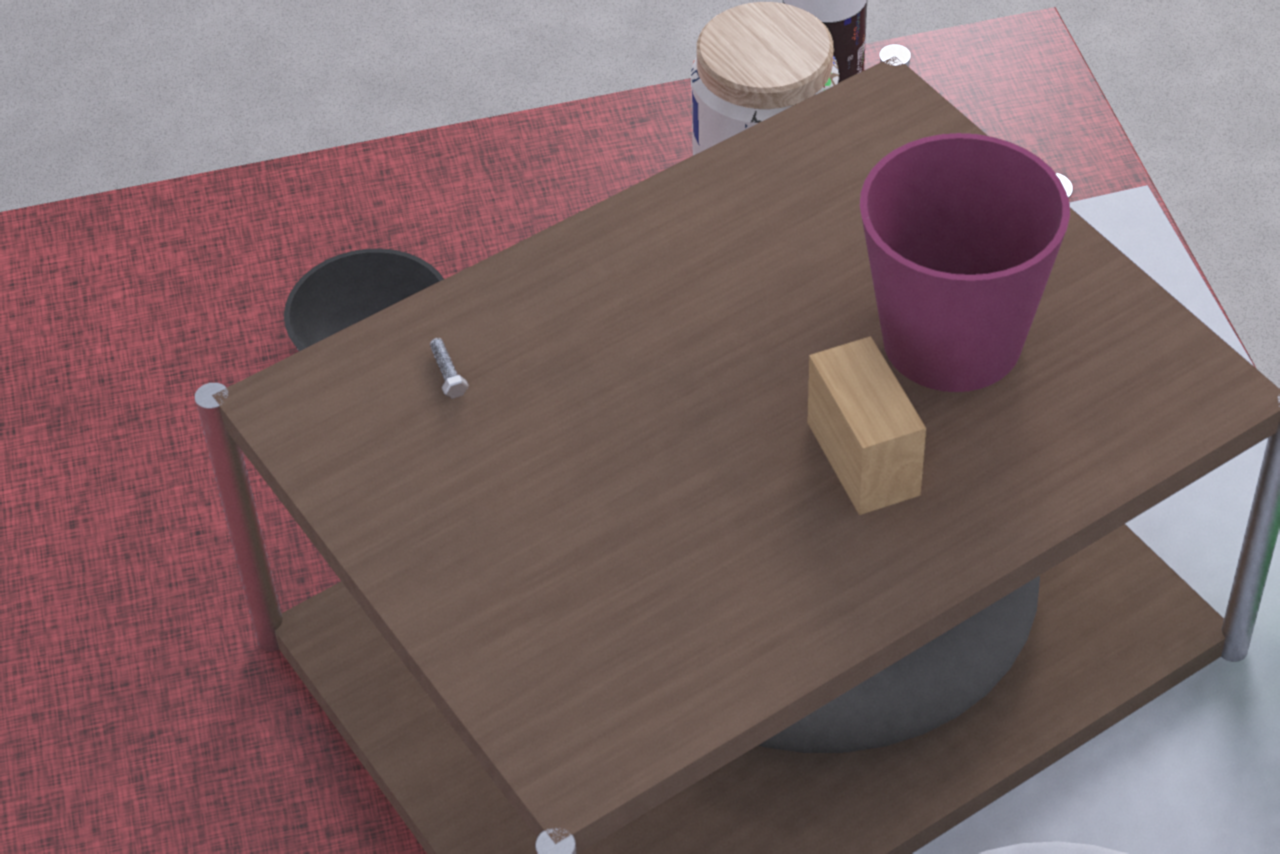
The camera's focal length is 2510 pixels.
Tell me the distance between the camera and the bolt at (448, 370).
about 1075mm
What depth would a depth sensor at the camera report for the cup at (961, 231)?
about 1080mm
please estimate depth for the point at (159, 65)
about 2620mm
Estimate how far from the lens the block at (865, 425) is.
about 1001mm
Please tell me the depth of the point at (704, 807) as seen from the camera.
about 1130mm
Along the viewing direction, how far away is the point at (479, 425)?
about 1064mm
